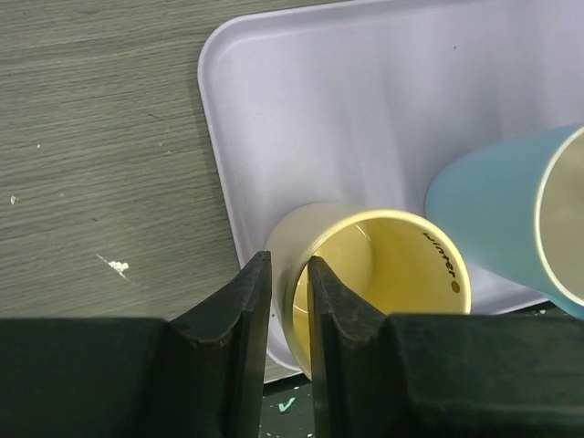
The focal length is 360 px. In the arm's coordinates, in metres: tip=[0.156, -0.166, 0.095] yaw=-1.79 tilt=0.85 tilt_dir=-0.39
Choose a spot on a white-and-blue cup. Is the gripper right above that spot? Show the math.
White-and-blue cup: pixel (484, 220)
Where the gripper would land: (286, 261)
Offset right in the picture ≈ 0.101 m
Offset up in the picture ≈ 0.017 m
Picture right, in the arm's axes = (cos(yaw), sin(yaw)) = (cos(-1.79), sin(-1.79)) = (-0.217, -0.976)
Picture up, in the arm's axes = (-sin(yaw), cos(yaw)) = (0.976, -0.217)
Move = offset right × picture right + offset up × picture up = 0.101 × (-0.217, -0.976) + 0.017 × (0.976, -0.217) = (-0.005, -0.102) m
Target = tip + move = (0.156, -0.166) + (-0.005, -0.102) = (0.151, -0.268) m
Length of the move = √((-0.005)² + (-0.102)²) = 0.102 m
Lined up (within 0.02 m)? 0.102 ≥ 0.02, so no
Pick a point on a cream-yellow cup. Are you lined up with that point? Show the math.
Cream-yellow cup: pixel (392, 265)
Where the gripper would land: (286, 261)
Offset right in the picture ≈ 0.069 m
Offset up in the picture ≈ -0.010 m
Picture right, in the arm's axes = (cos(yaw), sin(yaw)) = (cos(-1.79), sin(-1.79)) = (-0.217, -0.976)
Picture up, in the arm's axes = (-sin(yaw), cos(yaw)) = (0.976, -0.217)
Move = offset right × picture right + offset up × picture up = 0.069 × (-0.217, -0.976) + (-0.010) × (0.976, -0.217) = (-0.025, -0.065) m
Target = tip + move = (0.156, -0.166) + (-0.025, -0.065) = (0.131, -0.231) m
Length of the move = √((-0.025)² + (-0.065)²) = 0.070 m
Lined up (within 0.02 m)? 0.070 ≥ 0.02, so no
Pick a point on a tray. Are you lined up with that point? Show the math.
Tray: pixel (365, 109)
Where the gripper would land: (286, 261)
Offset right in the picture ≈ 0.066 m
Offset up in the picture ≈ 0.085 m
Picture right, in the arm's axes = (cos(yaw), sin(yaw)) = (cos(-1.79), sin(-1.79)) = (-0.217, -0.976)
Picture up, in the arm's axes = (-sin(yaw), cos(yaw)) = (0.976, -0.217)
Move = offset right × picture right + offset up × picture up = 0.066 × (-0.217, -0.976) + 0.085 × (0.976, -0.217) = (0.069, -0.083) m
Target = tip + move = (0.156, -0.166) + (0.069, -0.083) = (0.225, -0.249) m
Length of the move = √(0.069² + (-0.083)²) = 0.108 m
Lined up (within 0.02 m)? 0.108 ≥ 0.02, so no
